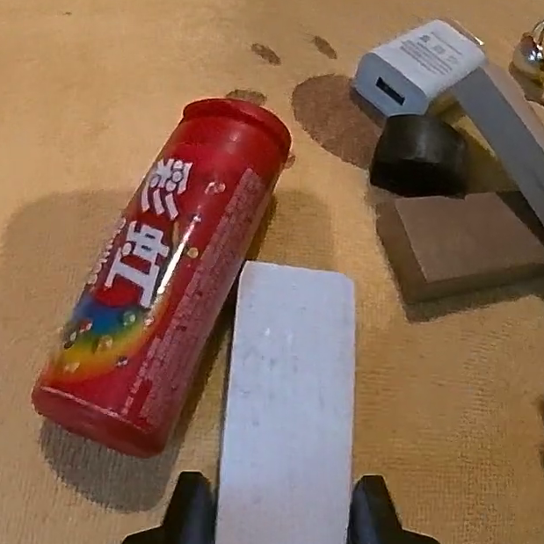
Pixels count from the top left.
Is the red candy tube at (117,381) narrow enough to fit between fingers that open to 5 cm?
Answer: yes
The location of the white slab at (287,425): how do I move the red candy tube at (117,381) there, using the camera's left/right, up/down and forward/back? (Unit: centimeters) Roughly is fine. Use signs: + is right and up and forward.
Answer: [+3, -1, +1]
